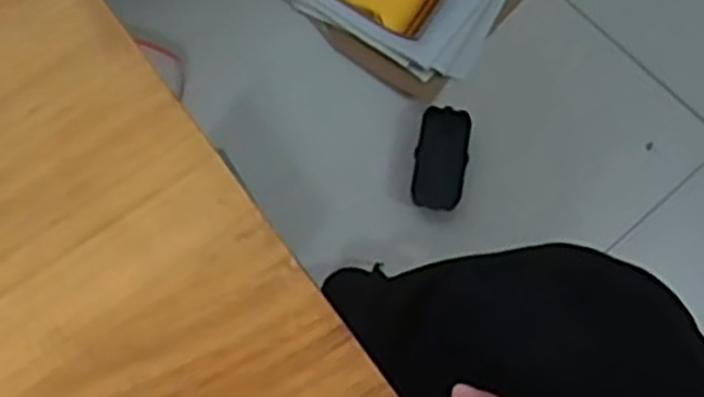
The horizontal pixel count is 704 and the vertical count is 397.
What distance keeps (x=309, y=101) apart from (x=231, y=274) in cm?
56.1

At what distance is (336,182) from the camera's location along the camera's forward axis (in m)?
0.884

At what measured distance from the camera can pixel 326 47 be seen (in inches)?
36.71

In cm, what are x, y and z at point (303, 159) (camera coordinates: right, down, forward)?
(-5.1, -4.1, 89.0)

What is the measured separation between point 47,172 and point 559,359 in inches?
9.72

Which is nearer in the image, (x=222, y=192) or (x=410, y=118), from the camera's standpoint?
(x=222, y=192)

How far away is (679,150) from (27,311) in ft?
2.391

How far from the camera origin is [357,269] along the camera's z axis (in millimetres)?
831

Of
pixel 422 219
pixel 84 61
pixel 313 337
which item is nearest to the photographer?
pixel 313 337

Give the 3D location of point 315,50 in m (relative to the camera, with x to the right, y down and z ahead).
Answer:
(-0.041, -0.164, 0.932)

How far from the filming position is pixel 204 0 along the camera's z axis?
37.14 inches

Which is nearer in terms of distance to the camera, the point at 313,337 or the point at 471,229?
the point at 313,337

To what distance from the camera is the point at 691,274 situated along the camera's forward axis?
0.978 m

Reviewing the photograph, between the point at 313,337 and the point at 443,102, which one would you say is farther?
the point at 443,102

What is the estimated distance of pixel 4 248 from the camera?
37.5cm

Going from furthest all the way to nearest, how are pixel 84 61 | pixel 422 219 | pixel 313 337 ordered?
pixel 422 219
pixel 84 61
pixel 313 337

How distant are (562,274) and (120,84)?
0.231 m

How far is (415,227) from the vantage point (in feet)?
2.867

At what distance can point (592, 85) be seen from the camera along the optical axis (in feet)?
2.956

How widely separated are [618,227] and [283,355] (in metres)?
0.625

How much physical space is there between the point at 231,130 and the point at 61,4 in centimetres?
48.0

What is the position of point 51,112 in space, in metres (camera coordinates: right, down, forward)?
(-0.142, -0.041, 0.399)

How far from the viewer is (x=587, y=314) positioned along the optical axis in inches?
15.47
